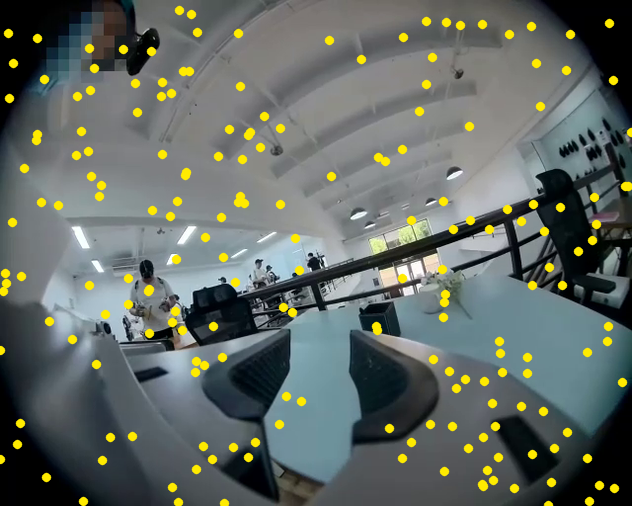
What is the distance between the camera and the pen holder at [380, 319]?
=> 0.38 m
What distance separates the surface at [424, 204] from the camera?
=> 5.82 m
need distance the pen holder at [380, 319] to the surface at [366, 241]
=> 7.06 m
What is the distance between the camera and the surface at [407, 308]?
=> 0.63 m
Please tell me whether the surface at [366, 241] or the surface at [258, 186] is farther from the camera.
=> the surface at [366, 241]
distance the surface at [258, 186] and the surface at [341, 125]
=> 2.51 m
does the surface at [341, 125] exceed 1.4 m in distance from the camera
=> yes
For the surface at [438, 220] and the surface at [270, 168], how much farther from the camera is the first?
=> 2.10 m
